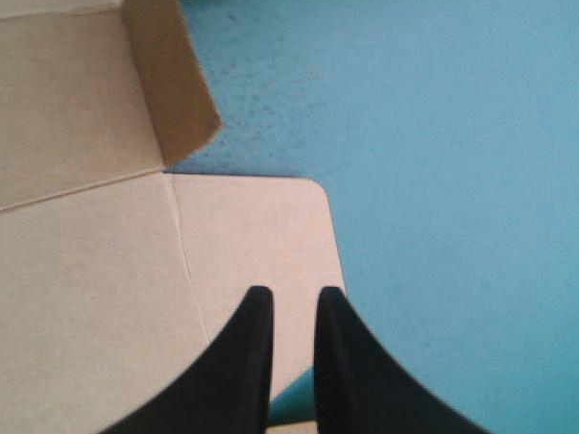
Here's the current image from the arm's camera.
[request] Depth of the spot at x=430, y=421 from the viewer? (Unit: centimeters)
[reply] 6.8 cm.
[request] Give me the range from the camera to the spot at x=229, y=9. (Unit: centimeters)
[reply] 28.2 cm.
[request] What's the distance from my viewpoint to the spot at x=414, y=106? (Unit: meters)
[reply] 0.341 m.
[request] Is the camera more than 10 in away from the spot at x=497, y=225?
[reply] Yes.
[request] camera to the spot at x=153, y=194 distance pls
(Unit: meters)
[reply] 0.277 m.
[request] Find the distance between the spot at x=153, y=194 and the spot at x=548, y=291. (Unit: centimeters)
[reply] 34.1 cm.
